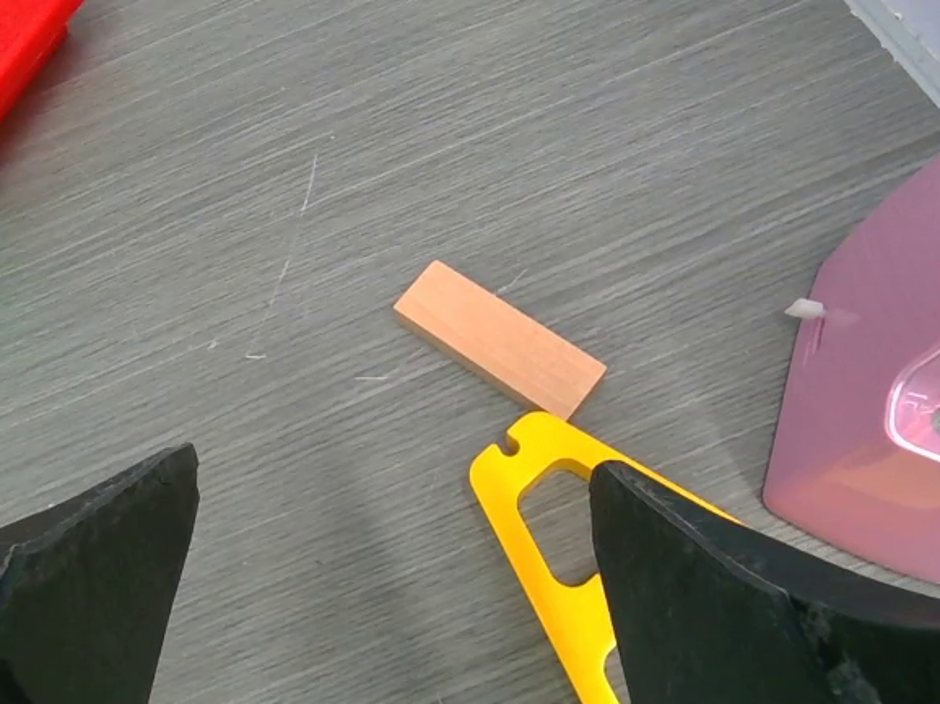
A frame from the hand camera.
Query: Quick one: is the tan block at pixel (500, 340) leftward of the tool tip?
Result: no
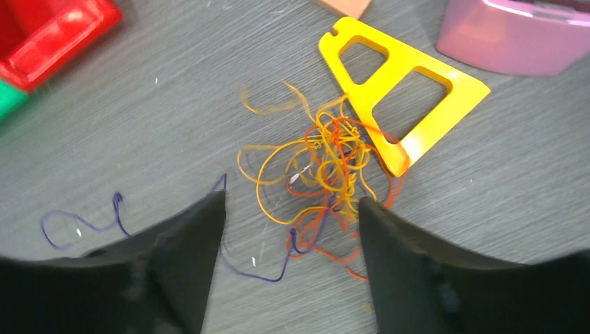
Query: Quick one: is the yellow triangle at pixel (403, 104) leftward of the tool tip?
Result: no
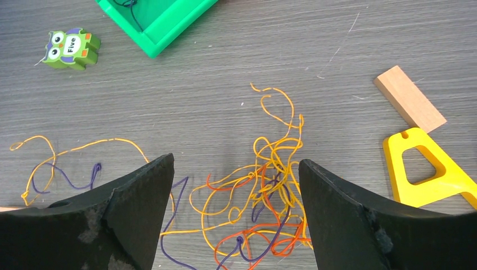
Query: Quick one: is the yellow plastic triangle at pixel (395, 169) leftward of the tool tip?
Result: no
